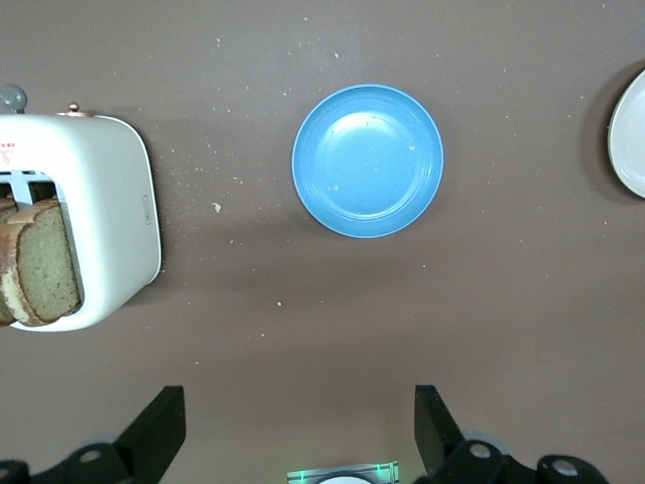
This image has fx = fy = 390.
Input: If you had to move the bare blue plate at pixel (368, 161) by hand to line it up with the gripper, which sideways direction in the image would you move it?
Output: left
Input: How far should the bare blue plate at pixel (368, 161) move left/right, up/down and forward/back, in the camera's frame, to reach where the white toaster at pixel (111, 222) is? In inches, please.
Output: left by 11.1 inches, down by 3.5 inches, back by 4.8 inches
